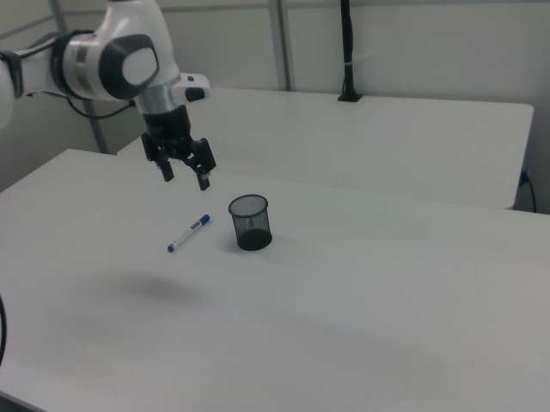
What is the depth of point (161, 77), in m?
0.84
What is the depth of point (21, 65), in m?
0.74
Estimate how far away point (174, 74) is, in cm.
85.7
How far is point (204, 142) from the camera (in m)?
0.91
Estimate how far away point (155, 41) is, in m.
0.81
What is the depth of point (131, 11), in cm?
77.3
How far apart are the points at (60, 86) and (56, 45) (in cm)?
6.0
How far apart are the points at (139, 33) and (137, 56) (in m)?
0.05
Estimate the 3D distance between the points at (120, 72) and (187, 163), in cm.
23.2
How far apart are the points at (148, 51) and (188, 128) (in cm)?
17.4
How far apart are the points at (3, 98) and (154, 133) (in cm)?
32.8
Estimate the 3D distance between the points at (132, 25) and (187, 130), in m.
0.21
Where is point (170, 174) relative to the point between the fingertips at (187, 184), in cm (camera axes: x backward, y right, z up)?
-1.9, -3.7, 1.9
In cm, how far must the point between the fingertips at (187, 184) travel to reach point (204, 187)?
5.2
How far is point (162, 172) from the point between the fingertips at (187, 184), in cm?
5.4
